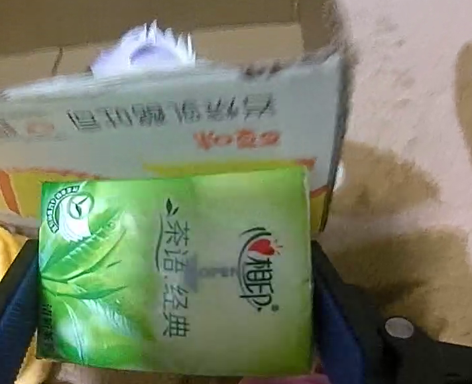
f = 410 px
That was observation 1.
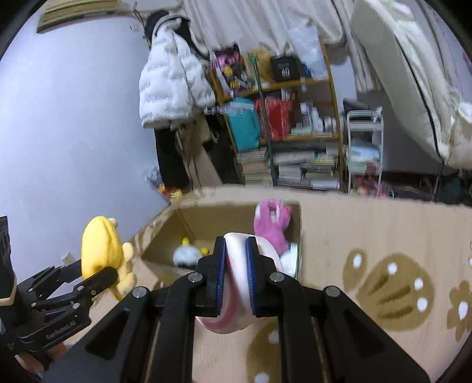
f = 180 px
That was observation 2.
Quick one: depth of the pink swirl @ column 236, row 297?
8.6 centimetres.

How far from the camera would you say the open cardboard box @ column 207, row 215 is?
35.5 centimetres, roughly.

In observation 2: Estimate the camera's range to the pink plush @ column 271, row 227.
It's 24.7 centimetres away.

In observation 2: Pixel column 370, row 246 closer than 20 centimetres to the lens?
No.

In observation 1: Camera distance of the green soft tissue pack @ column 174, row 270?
Its depth is about 9.8 centimetres.

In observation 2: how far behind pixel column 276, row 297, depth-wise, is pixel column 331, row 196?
It's 38.5 centimetres farther away.

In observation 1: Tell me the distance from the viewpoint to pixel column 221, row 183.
Depth: 10.3 centimetres.

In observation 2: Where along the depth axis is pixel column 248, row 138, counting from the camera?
It's 106.9 centimetres away.

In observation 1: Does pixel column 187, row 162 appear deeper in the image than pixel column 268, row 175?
Yes.

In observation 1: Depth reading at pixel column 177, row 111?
About 10.3 centimetres.

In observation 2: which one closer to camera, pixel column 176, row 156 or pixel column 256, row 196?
I'd say pixel column 256, row 196.

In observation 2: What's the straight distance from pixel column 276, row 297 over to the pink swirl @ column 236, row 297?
approx 2.9 centimetres

